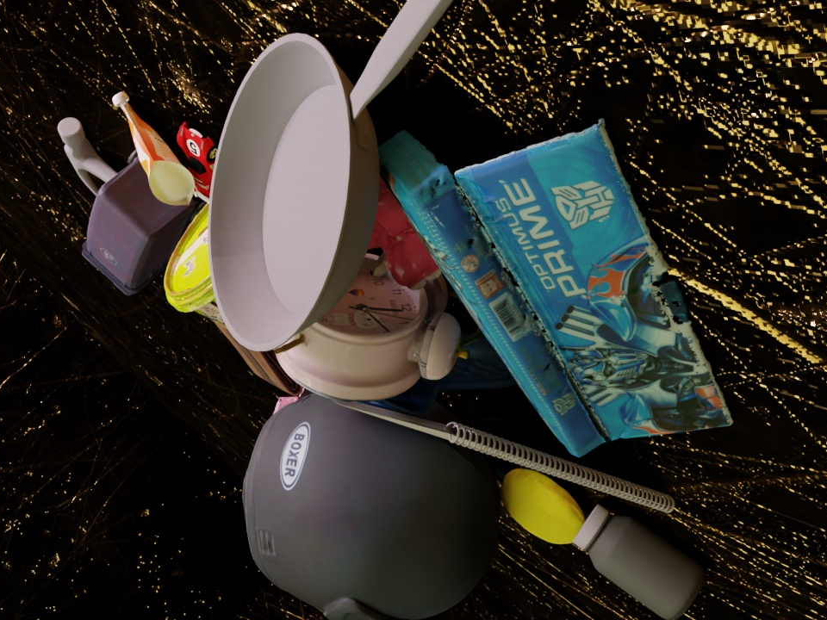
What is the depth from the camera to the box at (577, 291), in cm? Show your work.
Edges: (380, 147), (730, 422)
Actual span across the view: about 27.9 cm
Apparent span = sqrt((730 - 380)^2 + (422 - 147)^2) = 445 px
Focal length: about 790 px
Depth = focal length * actual span / apparent span = 790 * 27.9 / 445 = 49.5 cm
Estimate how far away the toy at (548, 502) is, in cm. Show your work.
Edges: (503, 478), (577, 534)
Actual span across the view: about 9.4 cm
Apparent span = sqrt((577 - 503)^2 + (534 - 478)^2) = 93 px
Depth = focal length * actual span / apparent span = 790 * 9.4 / 93 = 79.8 cm
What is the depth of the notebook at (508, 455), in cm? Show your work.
Edges: (338, 399), (671, 509)
Actual span across the view: about 29.5 cm
Apparent span = sqrt((671 - 338)^2 + (509 - 399)^2) = 351 px
Depth = focal length * actual span / apparent span = 790 * 29.5 / 351 = 66.4 cm
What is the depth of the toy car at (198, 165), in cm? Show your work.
Edges: (182, 123), (209, 195)
Actual span across the view: about 7.3 cm
Apparent span = sqrt((209 - 182)^2 + (195 - 123)^2) = 77 px
Depth = focal length * actual span / apparent span = 790 * 7.3 / 77 = 74.9 cm
